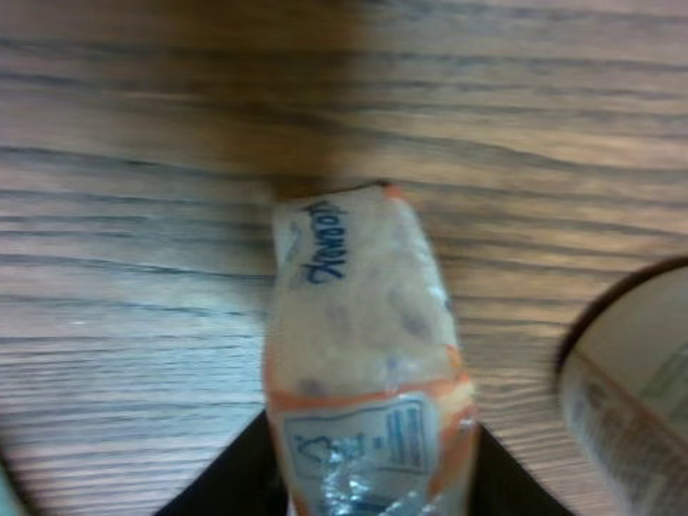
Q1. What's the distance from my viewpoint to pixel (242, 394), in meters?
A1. That's 0.118 meters.

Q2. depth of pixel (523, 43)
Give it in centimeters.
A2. I'd estimate 8.3 centimeters.

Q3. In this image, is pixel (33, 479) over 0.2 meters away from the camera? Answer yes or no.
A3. no

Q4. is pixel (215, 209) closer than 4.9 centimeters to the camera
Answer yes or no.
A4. no

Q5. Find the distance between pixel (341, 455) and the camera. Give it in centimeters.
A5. Looks like 6.7 centimeters.

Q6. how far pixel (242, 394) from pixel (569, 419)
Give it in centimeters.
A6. Looks like 8.7 centimeters.

